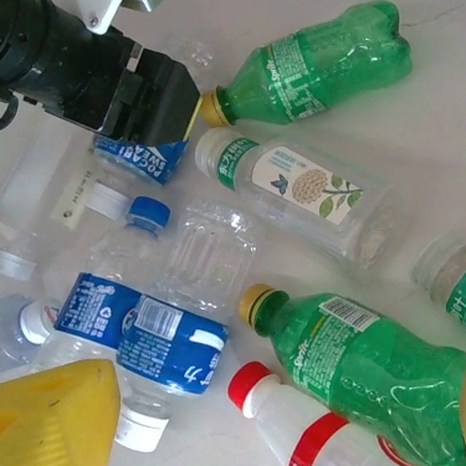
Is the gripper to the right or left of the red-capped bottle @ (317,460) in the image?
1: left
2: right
1
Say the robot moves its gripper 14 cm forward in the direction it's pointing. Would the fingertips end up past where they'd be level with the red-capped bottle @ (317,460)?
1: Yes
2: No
1
